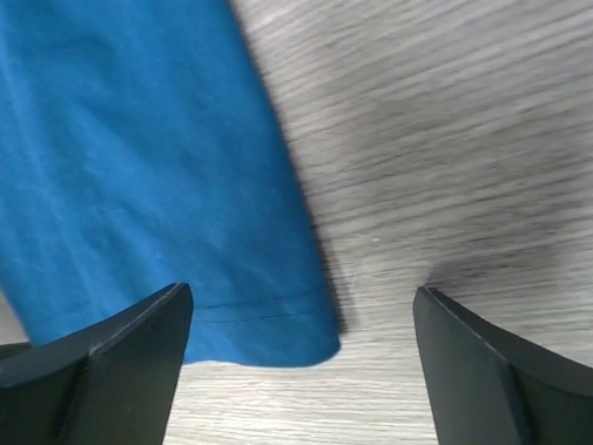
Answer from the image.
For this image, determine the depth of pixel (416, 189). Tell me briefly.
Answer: It's about 137 mm away.
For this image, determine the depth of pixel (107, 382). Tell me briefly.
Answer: It's about 87 mm away.
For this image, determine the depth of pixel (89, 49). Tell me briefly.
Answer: It's about 175 mm away.
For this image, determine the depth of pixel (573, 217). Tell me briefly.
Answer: It's about 119 mm away.
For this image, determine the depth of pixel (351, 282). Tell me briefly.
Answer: It's about 160 mm away.
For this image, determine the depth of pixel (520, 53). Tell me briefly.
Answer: It's about 112 mm away.
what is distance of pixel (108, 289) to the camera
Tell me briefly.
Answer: Close to 213 mm.
